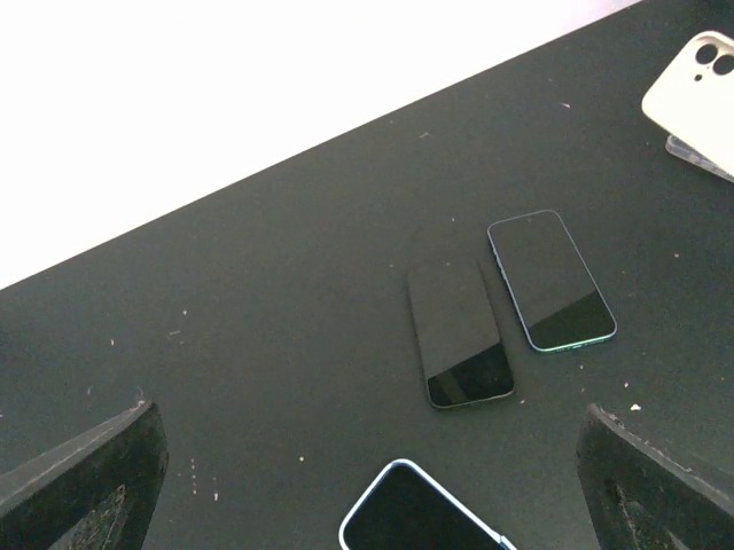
Prompt: Gripper-to-black phone @ column 406, row 512 alignment offset, please.
Response: Right by 2.4 centimetres, down by 21.2 centimetres

Prompt: Could you tell me how far to the left or right the glossy dark phone @ column 564, row 314 is from the fingers?
Response: Right by 16.2 centimetres

